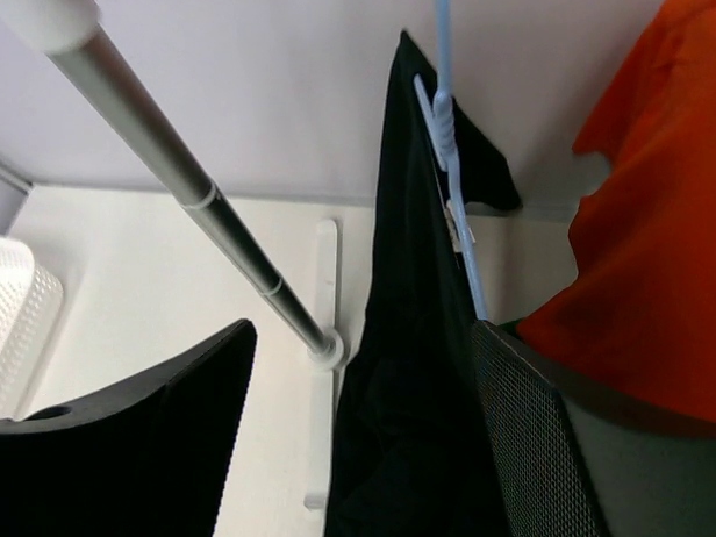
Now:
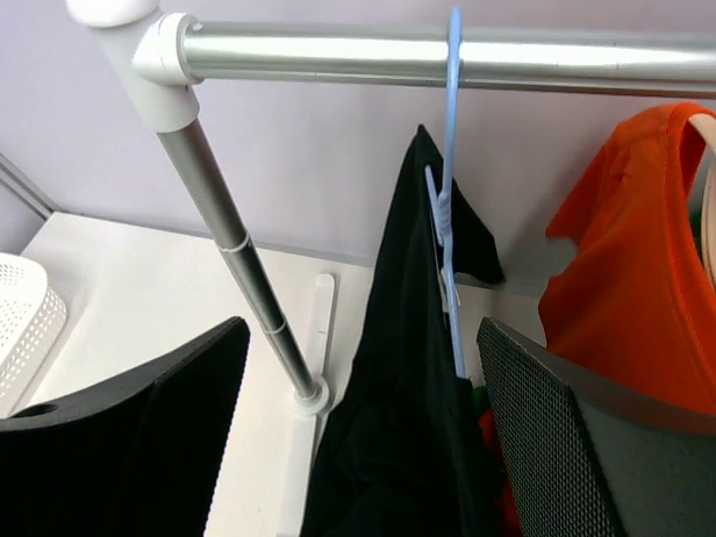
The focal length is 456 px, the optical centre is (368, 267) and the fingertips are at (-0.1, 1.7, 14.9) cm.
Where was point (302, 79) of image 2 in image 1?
out of view
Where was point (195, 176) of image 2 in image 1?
[124, 116]
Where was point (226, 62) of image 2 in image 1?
out of view
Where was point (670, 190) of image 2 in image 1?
out of view
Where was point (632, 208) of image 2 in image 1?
[689, 103]
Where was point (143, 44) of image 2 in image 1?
out of view
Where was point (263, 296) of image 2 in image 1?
[250, 256]
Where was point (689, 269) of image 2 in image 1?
out of view
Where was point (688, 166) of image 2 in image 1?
out of view
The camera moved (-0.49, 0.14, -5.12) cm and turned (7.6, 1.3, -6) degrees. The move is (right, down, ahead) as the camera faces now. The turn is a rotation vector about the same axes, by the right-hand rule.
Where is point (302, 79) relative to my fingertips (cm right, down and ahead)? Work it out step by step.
In image 1: out of view, so can't triangulate
Depth by eye ~ 16.5 cm
Right of the camera = (x - centre x) * depth / focal length = (302 - 368) * 16.5 / 456 = -2.4 cm
Down from the camera = (y - centre y) * depth / focal length = (79 - 267) * 16.5 / 456 = -6.8 cm
Offset = (right, down, depth) - fingertips = (-2.4, -6.8, 16.5) - (-0.1, 1.7, 14.9) = (-2.3, -8.5, 1.6) cm
Between the fingers? no
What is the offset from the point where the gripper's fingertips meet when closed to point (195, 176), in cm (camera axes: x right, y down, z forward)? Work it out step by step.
In image 1: (124, 116)
Lens distortion: small
With the camera's turn undone = (124, 116) rotated by (-7.6, -1.3, 6) degrees = (134, 155)
Shift in x = 134 - 195 = -61 px
Pixels from centre = 134 - 368 = -234 px
Depth = (focal length * move right - pixels from centre * move ahead) / shift = (456 * (-0.49) - (-234) * (-5.12)) / (-61) = (-223.44 - 1198.08) / (-61) = -1421.52 / (-61) = 23.3 cm
Right of the camera = (x - centre x) * depth / focal length = (195 - 368) * 23.3 / 456 = -8.8 cm
Down from the camera = (y - centre y) * depth / focal length = (176 - 267) * 23.3 / 456 = -4.6 cm
Offset = (right, down, depth) - fingertips = (-8.8, -4.6, 23.3) - (-0.1, 1.7, 14.9) = (-8.7, -6.3, 8.4) cm
Between the fingers? no
